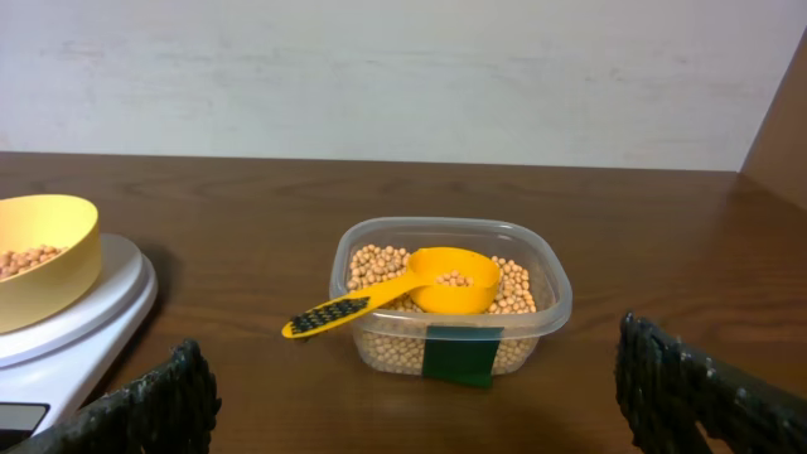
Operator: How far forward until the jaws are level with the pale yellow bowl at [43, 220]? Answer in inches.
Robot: Roughly 8.6 in ahead of the tips.
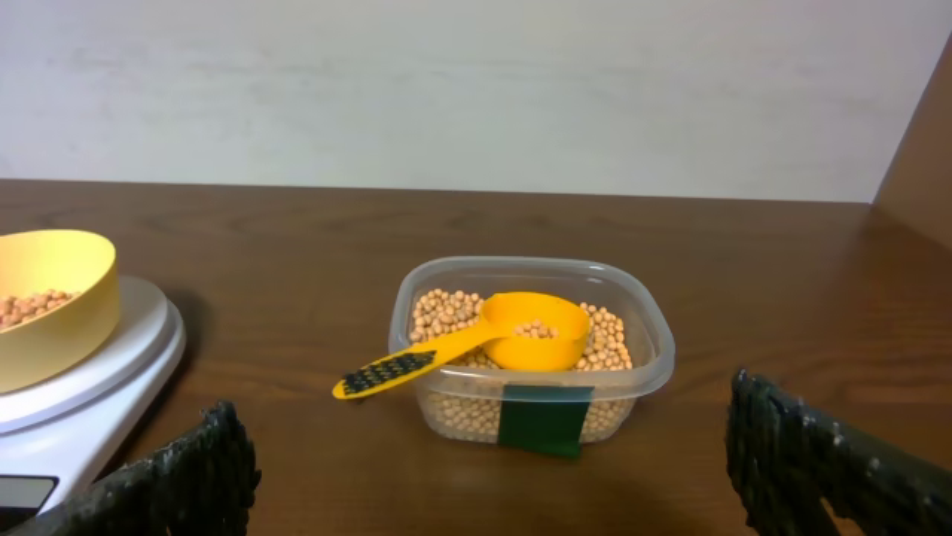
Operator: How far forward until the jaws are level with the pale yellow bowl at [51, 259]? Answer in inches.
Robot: Roughly 8.6 in ahead of the tips.
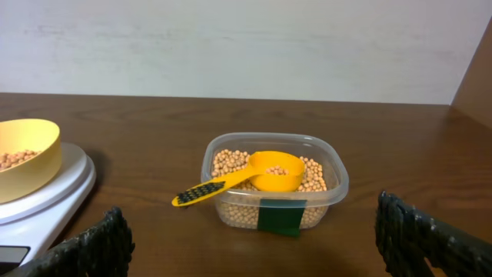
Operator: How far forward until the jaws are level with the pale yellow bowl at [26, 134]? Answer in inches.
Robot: Roughly 8.6 in ahead of the tips.
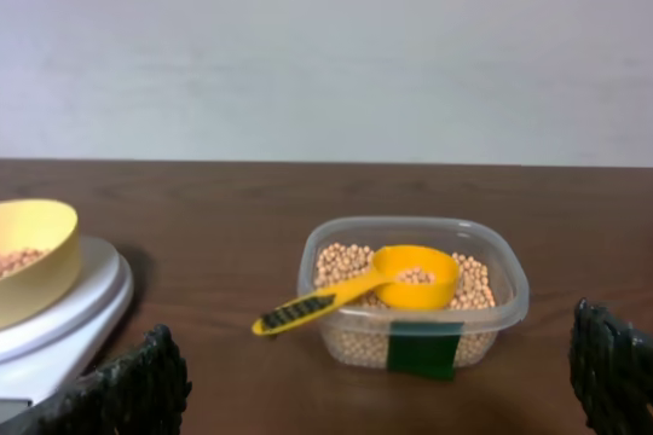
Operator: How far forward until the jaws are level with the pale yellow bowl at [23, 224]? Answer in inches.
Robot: Roughly 8.5 in ahead of the tips.
